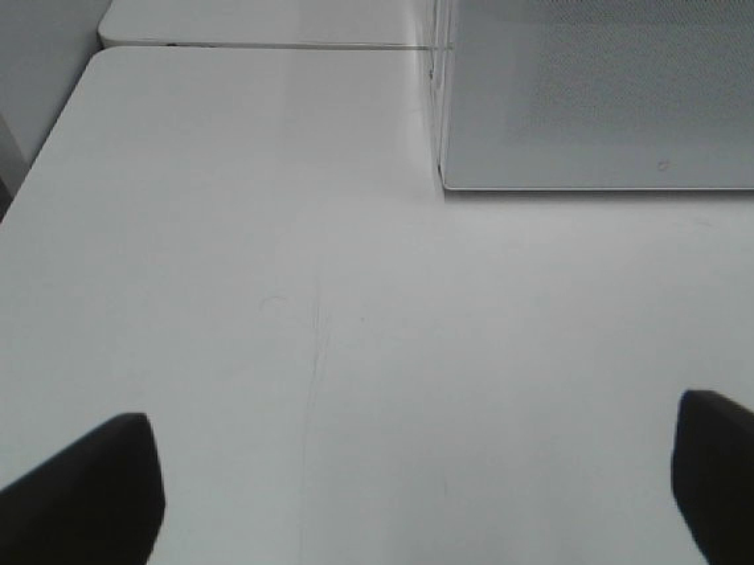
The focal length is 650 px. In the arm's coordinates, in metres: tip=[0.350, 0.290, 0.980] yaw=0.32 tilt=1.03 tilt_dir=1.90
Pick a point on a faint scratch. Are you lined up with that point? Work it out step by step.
Faint scratch: pixel (315, 359)
Going straight down, the gripper lands: below the picture
Gap right in the picture ≈ -0.067 m
Gap up in the picture ≈ 0.181 m
Picture right, in the arm's axes = (cos(yaw), sin(yaw)) = (cos(0.32), sin(0.32)) = (0.949, 0.315)
Picture up, in the arm's axes = (-sin(yaw), cos(yaw)) = (-0.315, 0.949)
Move = gap right · picture right + gap up · picture up = -0.067 · (0.949, 0.315) + 0.181 · (-0.315, 0.949) = (-0.121, 0.151) m
Goal = tip + move = (0.350, 0.290) + (-0.121, 0.151) = (0.229, 0.441) m
Distance to move = √((-0.121)² + 0.151²) = 0.193 m
Lined up (within 0.02 m)? 0.193 ≥ 0.02, so no
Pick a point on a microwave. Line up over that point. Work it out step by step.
Microwave: pixel (635, 93)
Going straight down, the gripper lands: below the picture
Gap right in the picture ≈ 0.158 m
Gap up in the picture ≈ 0.356 m
Picture right, in the arm's axes = (cos(yaw), sin(yaw)) = (cos(0.32), sin(0.32)) = (0.949, 0.315)
Picture up, in the arm's axes = (-sin(yaw), cos(yaw)) = (-0.315, 0.949)
Move = gap right · picture right + gap up · picture up = 0.158 · (0.949, 0.315) + 0.356 · (-0.315, 0.949) = (0.038, 0.388) m
Goal = tip + move = (0.350, 0.290) + (0.038, 0.388) = (0.388, 0.678) m
Distance to move = √(0.038² + 0.388²) = 0.390 m
Lined up already (within 0.02 m)? 0.390 ≥ 0.02, so no
